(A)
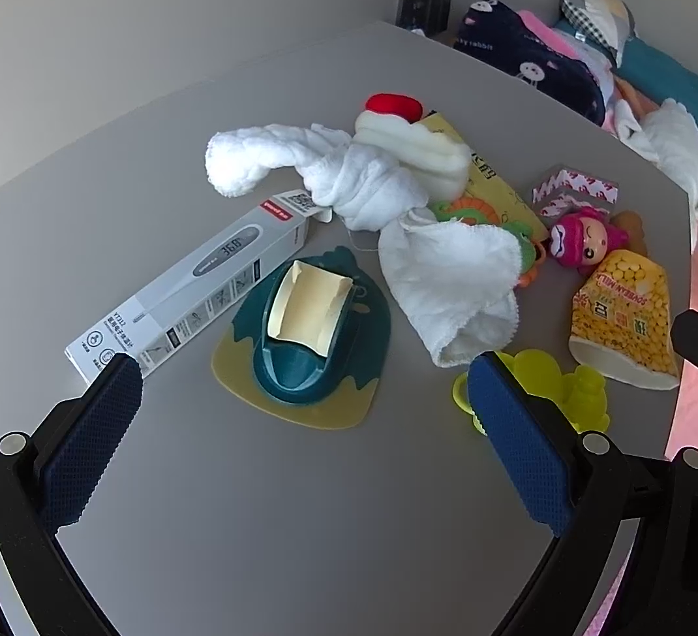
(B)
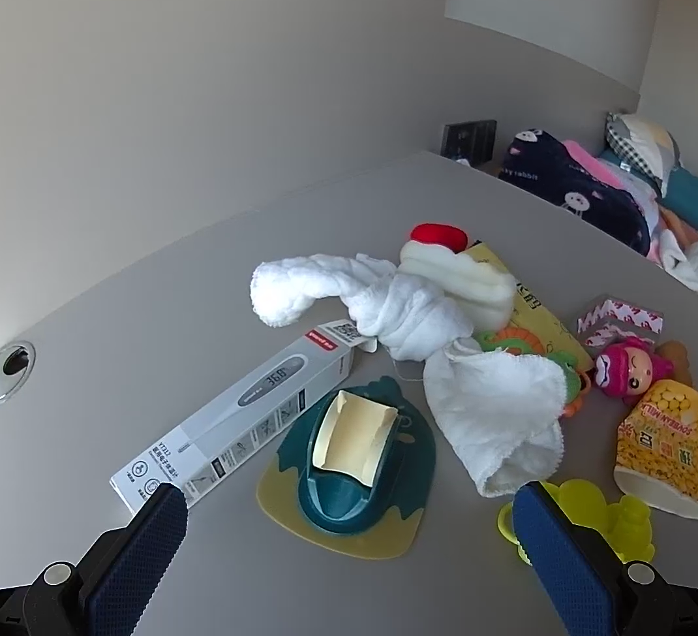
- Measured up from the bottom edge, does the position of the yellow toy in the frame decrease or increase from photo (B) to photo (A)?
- increase
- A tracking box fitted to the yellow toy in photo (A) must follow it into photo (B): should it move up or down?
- down
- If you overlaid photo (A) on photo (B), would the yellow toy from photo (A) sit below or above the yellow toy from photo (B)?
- above
